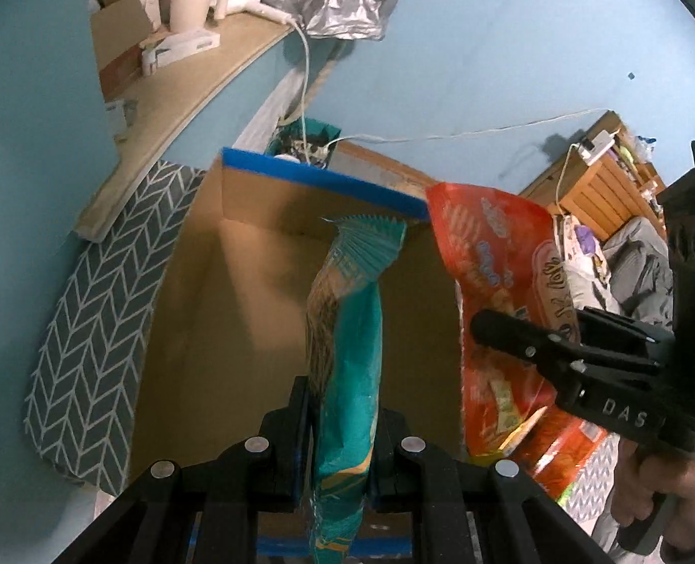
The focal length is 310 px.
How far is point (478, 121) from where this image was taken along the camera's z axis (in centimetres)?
110.4

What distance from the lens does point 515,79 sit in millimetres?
875

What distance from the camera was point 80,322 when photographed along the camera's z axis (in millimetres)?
228

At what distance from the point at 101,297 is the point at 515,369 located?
359mm

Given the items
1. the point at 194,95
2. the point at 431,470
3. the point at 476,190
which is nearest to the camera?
the point at 431,470

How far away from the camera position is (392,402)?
0.284m

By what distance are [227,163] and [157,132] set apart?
0.169 meters

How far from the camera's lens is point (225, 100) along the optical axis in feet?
1.660

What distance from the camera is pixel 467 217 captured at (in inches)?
5.65

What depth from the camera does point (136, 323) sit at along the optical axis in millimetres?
252

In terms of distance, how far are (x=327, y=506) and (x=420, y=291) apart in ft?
0.817

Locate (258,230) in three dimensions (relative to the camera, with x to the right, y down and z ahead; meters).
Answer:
(-0.099, -0.058, 0.332)

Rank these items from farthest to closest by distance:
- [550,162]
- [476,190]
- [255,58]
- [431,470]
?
[550,162] → [255,58] → [476,190] → [431,470]

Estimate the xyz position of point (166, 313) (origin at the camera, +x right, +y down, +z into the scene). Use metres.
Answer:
(-0.126, 0.021, 0.190)

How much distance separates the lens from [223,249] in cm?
31.1

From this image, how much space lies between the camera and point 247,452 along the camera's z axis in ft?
0.227

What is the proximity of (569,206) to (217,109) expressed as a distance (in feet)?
4.448

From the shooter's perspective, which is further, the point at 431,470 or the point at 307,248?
the point at 307,248

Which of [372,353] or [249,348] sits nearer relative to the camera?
[372,353]

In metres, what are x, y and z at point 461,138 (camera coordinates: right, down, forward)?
(0.509, -0.642, 1.206)

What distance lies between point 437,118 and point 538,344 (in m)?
1.297

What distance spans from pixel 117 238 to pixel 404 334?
33.3 centimetres

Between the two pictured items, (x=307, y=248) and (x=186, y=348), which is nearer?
(x=186, y=348)
